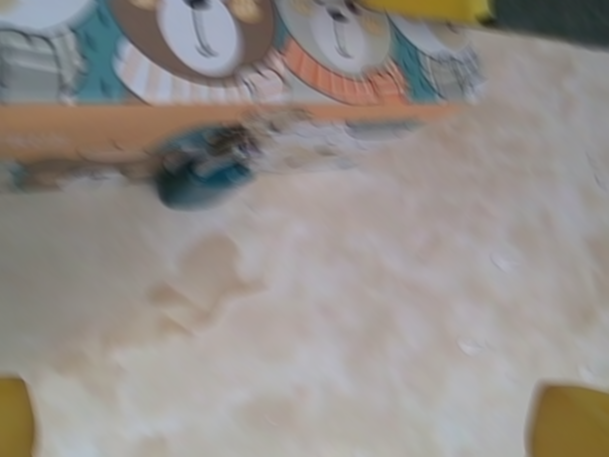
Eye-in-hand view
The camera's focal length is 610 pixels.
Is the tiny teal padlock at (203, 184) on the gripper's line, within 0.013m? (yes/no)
No
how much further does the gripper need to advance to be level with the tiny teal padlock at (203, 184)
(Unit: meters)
~0.112m
